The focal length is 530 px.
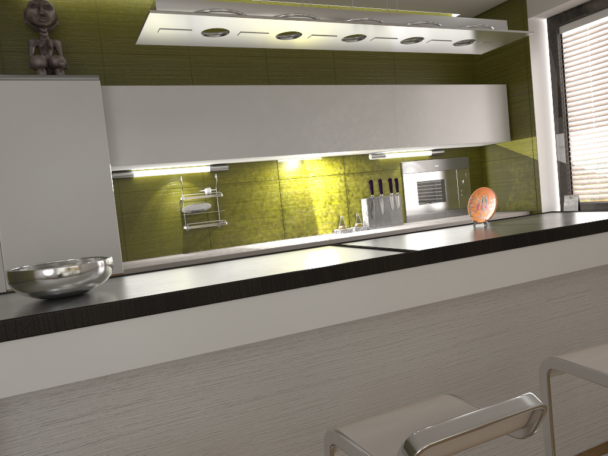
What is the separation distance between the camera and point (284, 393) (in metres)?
1.88

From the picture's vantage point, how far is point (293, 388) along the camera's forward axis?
6.22 feet

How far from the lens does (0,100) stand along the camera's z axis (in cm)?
249

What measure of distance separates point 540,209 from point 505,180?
0.39 metres

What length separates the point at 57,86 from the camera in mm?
2593

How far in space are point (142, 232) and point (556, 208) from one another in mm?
2982

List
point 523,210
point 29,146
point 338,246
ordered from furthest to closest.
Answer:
point 523,210, point 29,146, point 338,246

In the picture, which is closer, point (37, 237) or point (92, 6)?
point (37, 237)

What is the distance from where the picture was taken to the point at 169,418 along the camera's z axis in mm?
1710

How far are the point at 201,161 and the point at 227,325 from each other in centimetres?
171

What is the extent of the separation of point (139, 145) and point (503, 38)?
1918 mm

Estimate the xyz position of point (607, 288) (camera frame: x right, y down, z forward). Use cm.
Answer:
(151, 30, 262)

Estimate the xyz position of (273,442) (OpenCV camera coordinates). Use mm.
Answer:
(-108, 761, 1866)

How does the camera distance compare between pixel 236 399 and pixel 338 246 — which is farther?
pixel 338 246

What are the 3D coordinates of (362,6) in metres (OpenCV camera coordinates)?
(0.42, -1.58, 3.75)

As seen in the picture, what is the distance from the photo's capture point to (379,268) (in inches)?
70.8

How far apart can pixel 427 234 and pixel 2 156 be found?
2046 millimetres

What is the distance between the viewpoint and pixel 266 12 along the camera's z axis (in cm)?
192

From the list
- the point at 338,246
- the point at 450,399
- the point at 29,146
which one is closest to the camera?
the point at 450,399

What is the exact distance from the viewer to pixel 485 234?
222 cm

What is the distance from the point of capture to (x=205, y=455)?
1.76 m

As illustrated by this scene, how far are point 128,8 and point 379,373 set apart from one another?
2.58m

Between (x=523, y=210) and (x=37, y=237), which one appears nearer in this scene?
(x=37, y=237)
